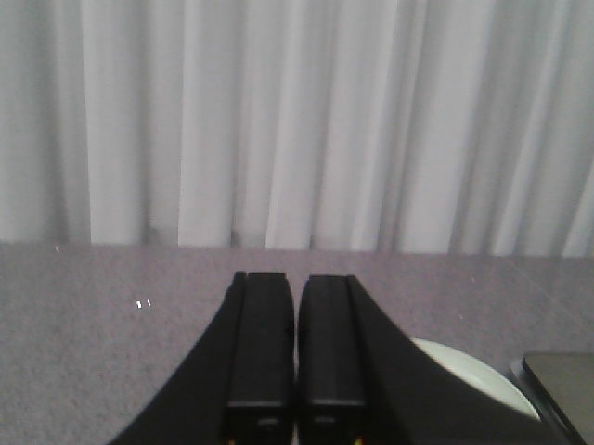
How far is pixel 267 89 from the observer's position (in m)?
0.689

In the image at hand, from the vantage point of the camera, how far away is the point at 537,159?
0.740 m

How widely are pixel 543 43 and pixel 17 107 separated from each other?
2.565 ft

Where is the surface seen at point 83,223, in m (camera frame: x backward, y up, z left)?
(-0.760, -0.036, 0.356)

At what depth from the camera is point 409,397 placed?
2.60 inches

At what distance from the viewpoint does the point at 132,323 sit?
21.77 inches

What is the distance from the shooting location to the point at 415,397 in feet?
0.216

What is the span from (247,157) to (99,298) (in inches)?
11.61

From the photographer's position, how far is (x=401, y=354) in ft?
0.255

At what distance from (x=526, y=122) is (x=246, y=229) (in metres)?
0.479

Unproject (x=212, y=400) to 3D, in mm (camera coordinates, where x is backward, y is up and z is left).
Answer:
(-68, -29, 13)

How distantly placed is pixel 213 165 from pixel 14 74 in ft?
0.993

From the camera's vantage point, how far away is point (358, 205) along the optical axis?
0.757 m

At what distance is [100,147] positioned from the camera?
0.688 meters

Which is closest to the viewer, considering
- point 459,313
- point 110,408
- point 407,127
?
point 110,408

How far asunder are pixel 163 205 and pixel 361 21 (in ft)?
1.384

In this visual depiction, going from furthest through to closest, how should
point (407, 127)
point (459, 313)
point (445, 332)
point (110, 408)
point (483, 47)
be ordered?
point (407, 127) > point (483, 47) > point (459, 313) > point (445, 332) > point (110, 408)

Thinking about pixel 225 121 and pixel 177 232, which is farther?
pixel 177 232

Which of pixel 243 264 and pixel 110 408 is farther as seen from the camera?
pixel 243 264

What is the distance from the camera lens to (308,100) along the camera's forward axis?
2.265 feet

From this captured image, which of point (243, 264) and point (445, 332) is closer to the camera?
point (445, 332)

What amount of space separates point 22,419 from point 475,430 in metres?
0.472

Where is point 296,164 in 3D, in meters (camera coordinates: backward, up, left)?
(-0.723, 0.060, 0.002)
